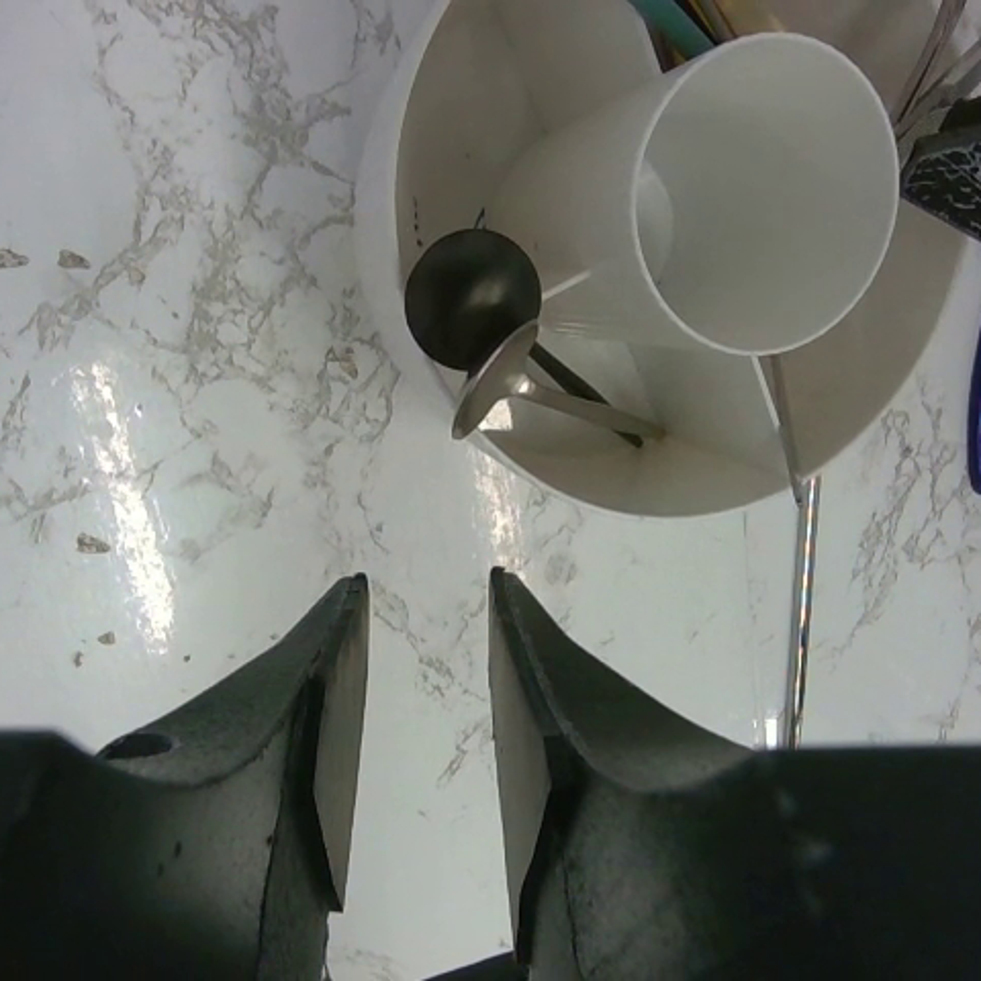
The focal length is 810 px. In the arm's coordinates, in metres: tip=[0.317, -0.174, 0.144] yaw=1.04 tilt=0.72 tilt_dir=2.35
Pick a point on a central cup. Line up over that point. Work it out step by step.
Central cup: at (720, 203)
Where the gripper would land: (346, 476)
Error right in the picture ≈ 0.098 m
Error up in the picture ≈ 0.083 m
Picture right, in the arm's axes = (cos(yaw), sin(yaw)) = (cos(1.04), sin(1.04)) = (0.506, 0.862)
Picture up, in the arm's axes = (-sin(yaw), cos(yaw)) = (-0.862, 0.506)
Move = error right * picture right + error up * picture up = 0.098 * (0.506, 0.862) + 0.083 * (-0.862, 0.506) = (-0.022, 0.126) m
Goal = tip + move = (0.317, -0.174) + (-0.022, 0.126) = (0.295, -0.048) m
Length of the move = sqrt((-0.022)^2 + 0.126^2) = 0.128 m
Lined up before moving (within 0.02 m)? 0.128 >= 0.02, so no
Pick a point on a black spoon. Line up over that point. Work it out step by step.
Black spoon: at (475, 285)
Where the gripper would land: (346, 476)
Error right in the picture ≈ 0.017 m
Error up in the picture ≈ 0.058 m
Picture right, in the arm's axes = (cos(yaw), sin(yaw)) = (cos(1.04), sin(1.04)) = (0.506, 0.862)
Picture up, in the arm's axes = (-sin(yaw), cos(yaw)) = (-0.862, 0.506)
Move = error right * picture right + error up * picture up = 0.017 * (0.506, 0.862) + 0.058 * (-0.862, 0.506) = (-0.041, 0.044) m
Goal = tip + move = (0.317, -0.174) + (-0.041, 0.044) = (0.276, -0.130) m
Length of the move = sqrt((-0.041)^2 + 0.044^2) = 0.060 m
Lined up before moving (within 0.02 m)? 0.060 >= 0.02, so no
